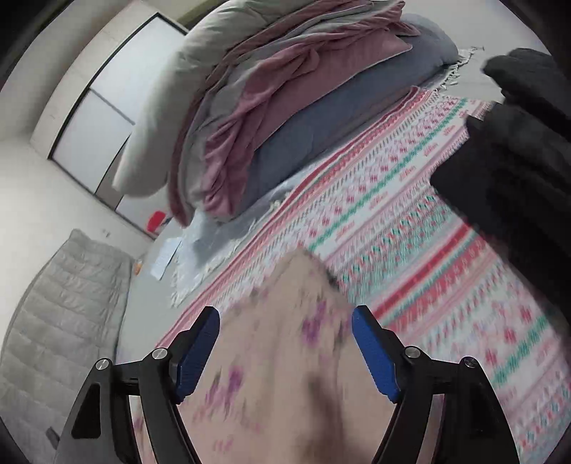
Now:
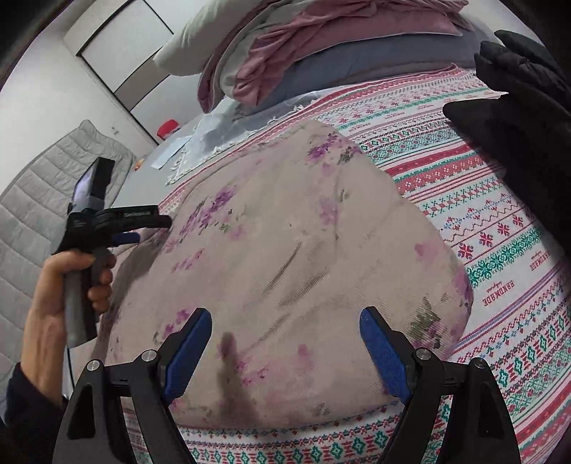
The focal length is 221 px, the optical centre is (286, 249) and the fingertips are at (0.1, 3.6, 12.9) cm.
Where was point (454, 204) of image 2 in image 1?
[458, 324]
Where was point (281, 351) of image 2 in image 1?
out of view
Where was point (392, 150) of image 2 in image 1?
[387, 269]
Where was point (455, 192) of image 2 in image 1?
[458, 307]
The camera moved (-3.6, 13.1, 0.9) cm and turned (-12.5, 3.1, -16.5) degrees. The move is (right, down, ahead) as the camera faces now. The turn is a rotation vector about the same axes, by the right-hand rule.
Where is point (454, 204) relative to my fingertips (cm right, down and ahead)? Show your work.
Same point in image 1: (458, 324)
Lens distortion: too large to triangulate
Depth by eye ≈ 17.9 cm
Right of the camera ≈ 17.7 cm
Down from the camera ≈ -4.8 cm
From the fingertips = (right, down, depth) - fingertips = (17.7, -4.8, 17.9) - (0.1, 3.6, 12.9) = (17.6, -8.4, 5.0) cm
Between the fingers? no
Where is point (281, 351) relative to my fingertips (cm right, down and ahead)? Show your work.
Same point in image 1: out of view, so can't triangulate
Depth by eye ≈ 11.9 cm
Right of the camera ≈ -0.3 cm
Down from the camera ≈ 5.9 cm
From the fingertips = (right, down, depth) - fingertips = (-0.3, 5.9, 11.9) - (0.1, 3.6, 12.9) = (-0.4, 2.3, -1.0) cm
Between the fingers? no
